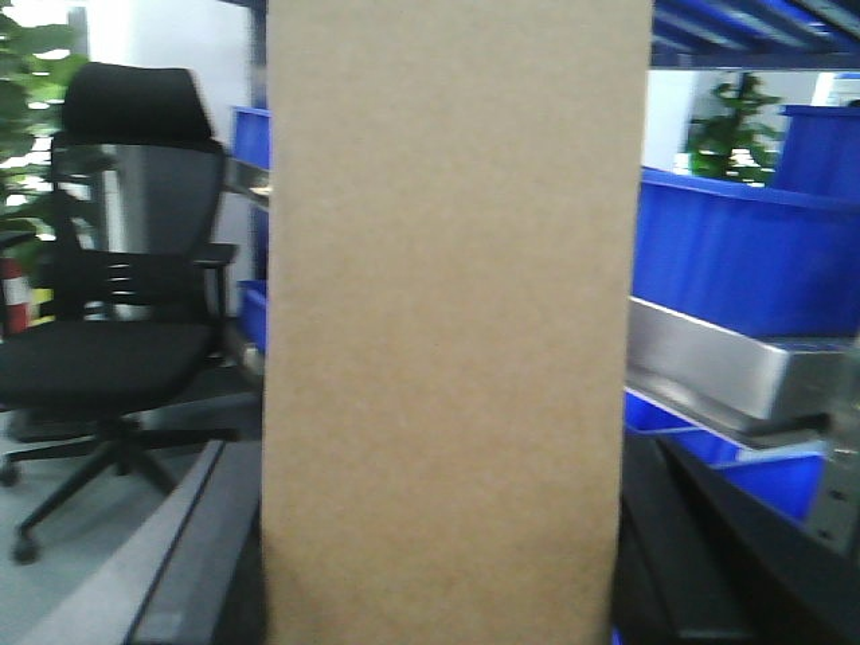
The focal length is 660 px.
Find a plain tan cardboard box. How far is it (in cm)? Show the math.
Location: (450, 324)
Edges: (270, 319), (624, 324)
Apparent size = sqrt((624 - 270)^2 + (324 - 319)^2) = 354 px
True size: about 4.7 cm
Depth = focal length * true size / apparent size = 660 * 4.7 / 354 = 8.8 cm
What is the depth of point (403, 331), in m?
0.09
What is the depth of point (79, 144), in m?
2.03
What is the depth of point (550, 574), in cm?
8.8
